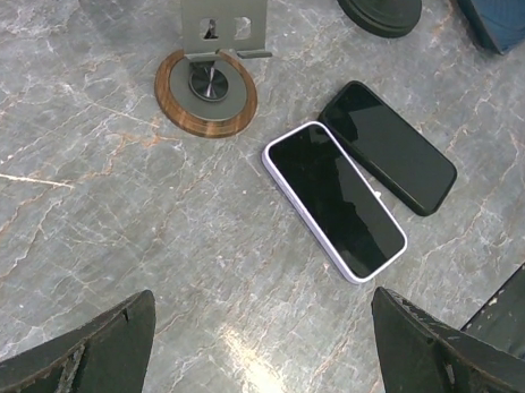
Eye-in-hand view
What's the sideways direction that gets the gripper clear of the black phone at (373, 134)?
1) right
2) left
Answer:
2) left
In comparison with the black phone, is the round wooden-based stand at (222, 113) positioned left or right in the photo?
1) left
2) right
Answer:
1) left
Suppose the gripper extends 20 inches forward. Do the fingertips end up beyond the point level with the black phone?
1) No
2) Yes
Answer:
2) Yes
